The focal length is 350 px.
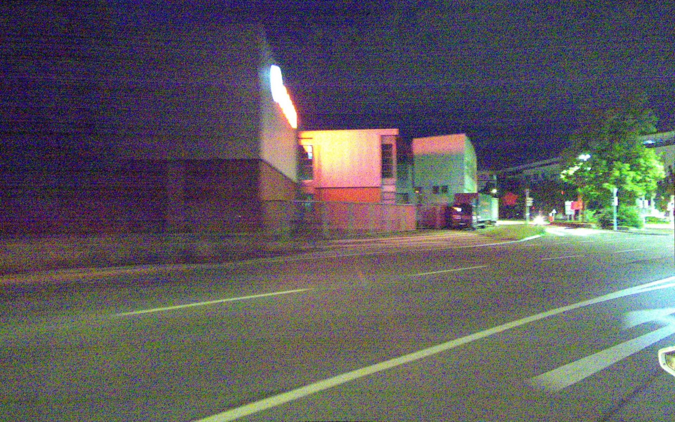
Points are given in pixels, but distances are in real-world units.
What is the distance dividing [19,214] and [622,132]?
53.3 metres

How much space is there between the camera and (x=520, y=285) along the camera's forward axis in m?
6.96

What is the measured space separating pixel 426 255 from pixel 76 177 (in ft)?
49.7

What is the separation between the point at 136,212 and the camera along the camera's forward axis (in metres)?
19.3

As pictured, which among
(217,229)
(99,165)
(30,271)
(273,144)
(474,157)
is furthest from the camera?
(474,157)

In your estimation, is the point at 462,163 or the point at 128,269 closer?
the point at 128,269

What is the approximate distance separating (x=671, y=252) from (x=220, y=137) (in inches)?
830

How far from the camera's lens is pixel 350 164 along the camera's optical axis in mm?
34098

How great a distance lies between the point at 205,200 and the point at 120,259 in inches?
449

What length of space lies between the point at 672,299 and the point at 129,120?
22.7 meters

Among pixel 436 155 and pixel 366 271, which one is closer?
pixel 366 271

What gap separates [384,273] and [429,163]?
40.6m

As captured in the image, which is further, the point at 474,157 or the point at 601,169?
the point at 474,157

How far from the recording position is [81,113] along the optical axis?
47.6 feet

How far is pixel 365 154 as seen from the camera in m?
34.1

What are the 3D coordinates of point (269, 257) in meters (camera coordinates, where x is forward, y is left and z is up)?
(9.83, 2.02, -1.21)

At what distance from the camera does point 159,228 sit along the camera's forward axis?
15.7 m

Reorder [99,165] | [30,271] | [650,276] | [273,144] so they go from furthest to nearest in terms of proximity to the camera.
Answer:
[273,144]
[99,165]
[650,276]
[30,271]

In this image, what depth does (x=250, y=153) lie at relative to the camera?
1920 cm

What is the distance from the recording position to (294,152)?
111ft

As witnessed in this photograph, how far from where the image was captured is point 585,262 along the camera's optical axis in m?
10.3

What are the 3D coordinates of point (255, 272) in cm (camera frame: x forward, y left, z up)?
(793, 193, -128)

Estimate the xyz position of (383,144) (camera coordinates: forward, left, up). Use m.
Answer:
(39.52, -4.94, 7.54)
